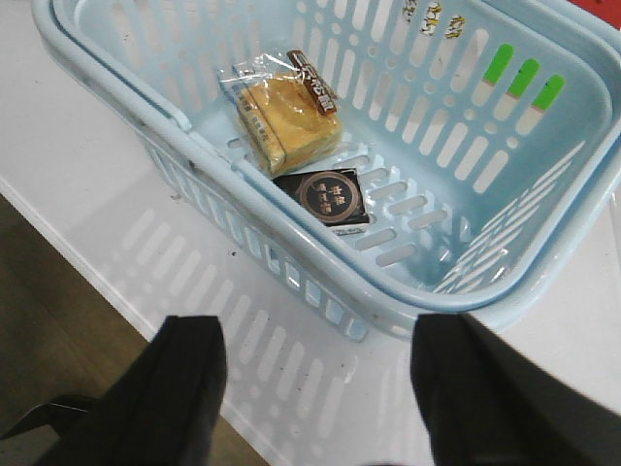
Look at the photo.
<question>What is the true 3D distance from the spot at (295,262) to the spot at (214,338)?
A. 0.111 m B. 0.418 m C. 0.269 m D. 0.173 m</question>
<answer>A. 0.111 m</answer>
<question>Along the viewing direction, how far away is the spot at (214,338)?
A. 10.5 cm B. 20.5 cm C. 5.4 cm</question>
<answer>A. 10.5 cm</answer>
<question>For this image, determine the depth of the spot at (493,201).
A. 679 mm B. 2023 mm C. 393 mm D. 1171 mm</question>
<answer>C. 393 mm</answer>
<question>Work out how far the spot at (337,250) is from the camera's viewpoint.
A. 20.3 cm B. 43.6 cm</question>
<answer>A. 20.3 cm</answer>
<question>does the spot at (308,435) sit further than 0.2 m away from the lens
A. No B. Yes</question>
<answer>B. Yes</answer>
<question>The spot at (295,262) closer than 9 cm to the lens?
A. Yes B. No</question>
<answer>B. No</answer>
